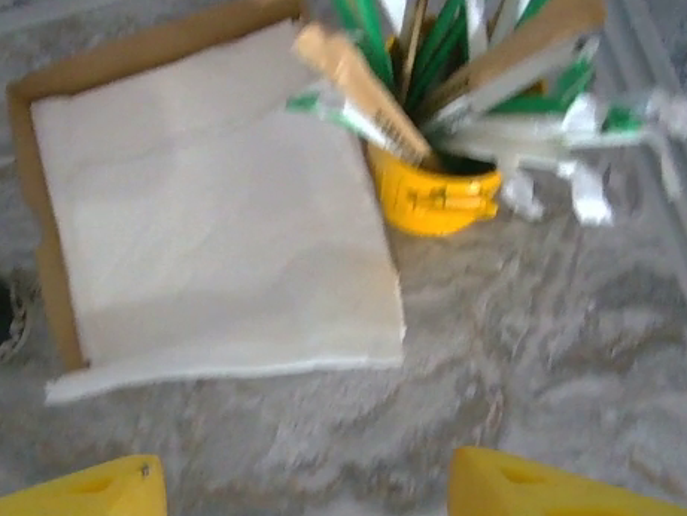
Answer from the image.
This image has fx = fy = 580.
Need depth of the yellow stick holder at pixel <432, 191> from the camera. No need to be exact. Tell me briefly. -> The camera sees the yellow stick holder at pixel <432, 191> at a depth of 0.31 m.
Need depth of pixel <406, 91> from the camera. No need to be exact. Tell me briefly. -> The camera sees pixel <406, 91> at a depth of 0.32 m.
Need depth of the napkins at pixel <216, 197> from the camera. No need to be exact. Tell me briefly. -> The camera sees the napkins at pixel <216, 197> at a depth of 0.39 m.
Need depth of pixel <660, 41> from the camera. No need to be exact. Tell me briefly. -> The camera sees pixel <660, 41> at a depth of 0.48 m.
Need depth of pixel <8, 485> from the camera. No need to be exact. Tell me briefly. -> The camera sees pixel <8, 485> at a depth of 0.38 m.
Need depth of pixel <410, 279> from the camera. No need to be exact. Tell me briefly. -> The camera sees pixel <410, 279> at a depth of 0.40 m.
